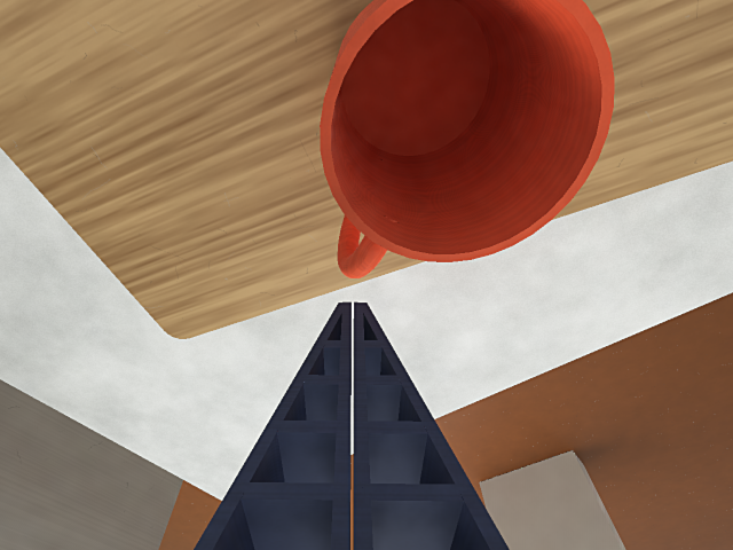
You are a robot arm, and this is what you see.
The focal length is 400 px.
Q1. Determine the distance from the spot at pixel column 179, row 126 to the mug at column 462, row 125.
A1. ~147 mm

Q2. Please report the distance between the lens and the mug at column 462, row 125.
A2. Roughly 205 mm from the viewpoint.

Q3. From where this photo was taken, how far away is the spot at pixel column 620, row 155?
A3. The spot at pixel column 620, row 155 sits about 221 mm away.

